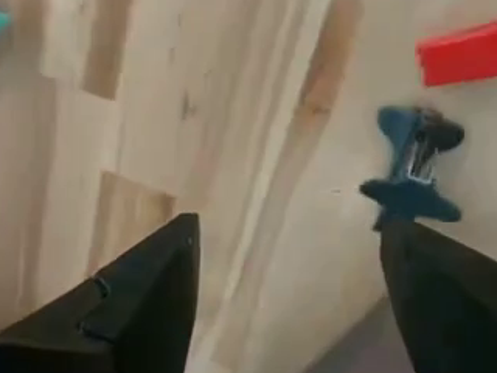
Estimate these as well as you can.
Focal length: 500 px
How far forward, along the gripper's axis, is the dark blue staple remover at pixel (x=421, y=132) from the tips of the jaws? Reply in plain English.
Depth-wise, along the approach, the dark blue staple remover at pixel (x=421, y=132) lies in front of the fingers by 4.5 inches.

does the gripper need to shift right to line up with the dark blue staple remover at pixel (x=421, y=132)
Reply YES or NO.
YES

